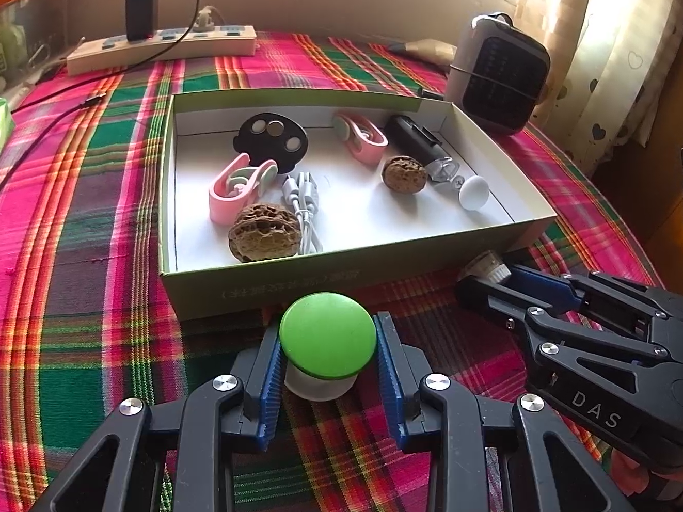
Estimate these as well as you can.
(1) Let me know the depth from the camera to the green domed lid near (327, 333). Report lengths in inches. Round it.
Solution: 4
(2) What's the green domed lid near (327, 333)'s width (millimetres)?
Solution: 32
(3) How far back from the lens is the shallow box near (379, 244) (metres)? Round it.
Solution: 0.13
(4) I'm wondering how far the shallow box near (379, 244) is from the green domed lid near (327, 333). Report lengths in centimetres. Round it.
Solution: 4
